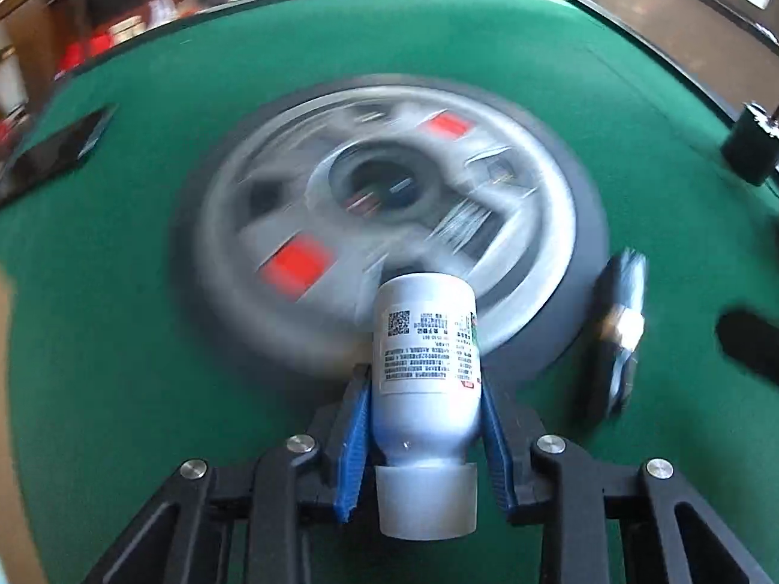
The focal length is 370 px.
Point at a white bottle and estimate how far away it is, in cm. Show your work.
Position in the image: (427, 384)
Endpoints: (372, 406), (479, 406)
Size in pixels = 479 - 372 = 107 px
True size ≈ 2.9 cm
Distance from the camera = focal length · true size / size in pixels = 370 · 2.9 / 107 = 10.0 cm
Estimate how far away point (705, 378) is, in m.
0.136
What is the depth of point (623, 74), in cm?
29.7
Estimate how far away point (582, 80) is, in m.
0.271
